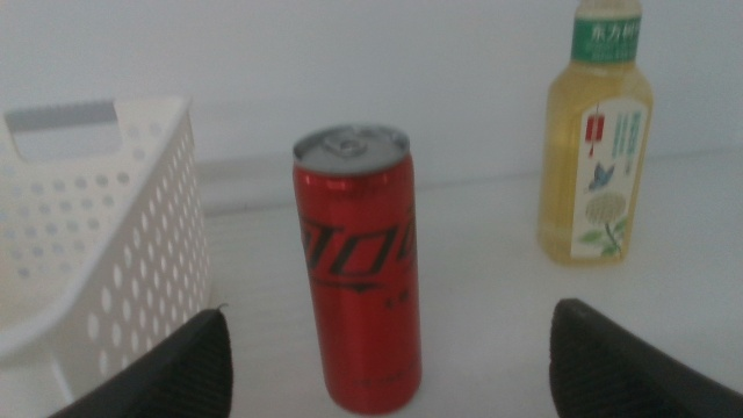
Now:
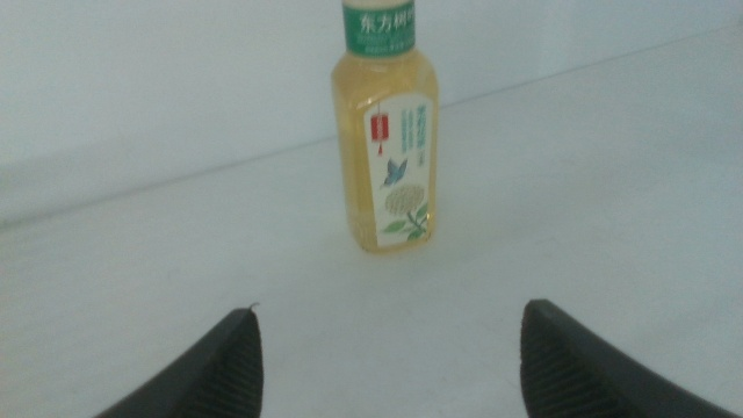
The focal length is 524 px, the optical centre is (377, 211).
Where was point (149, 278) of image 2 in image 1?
hidden
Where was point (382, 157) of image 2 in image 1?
[592, 159]
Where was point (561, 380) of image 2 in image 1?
on the gripper
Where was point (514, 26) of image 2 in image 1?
[713, 90]
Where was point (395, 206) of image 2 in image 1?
[595, 213]
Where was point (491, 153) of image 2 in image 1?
[686, 200]
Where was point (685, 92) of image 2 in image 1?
out of view
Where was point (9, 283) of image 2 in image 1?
[241, 248]
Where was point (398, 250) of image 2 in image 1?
[589, 265]
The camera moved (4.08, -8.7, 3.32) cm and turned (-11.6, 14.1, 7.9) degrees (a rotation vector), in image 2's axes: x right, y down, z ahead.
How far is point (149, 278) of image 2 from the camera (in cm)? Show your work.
Same point in image 1: hidden, so can't triangulate
Depth by eye: about 38.2 cm
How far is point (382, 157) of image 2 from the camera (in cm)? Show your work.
Same point in image 1: (592, 159)
Lens distortion: small
Corrected for the turn = (592, 159) rotated by (11.6, -14.1, -7.9) degrees = (443, 35)
Disparity in y = 35 - 157 = -122 px
Pixels from centre = 35 - 211 = -176 px
Depth = (focal length * move down - pixels from centre * move ahead) / disparity = (524 * (-8.7) - (-176) * 3.32) / (-122) = (-4558.8 - (-584.32)) / (-122) = -3974.48 / (-122) = 32.6 cm
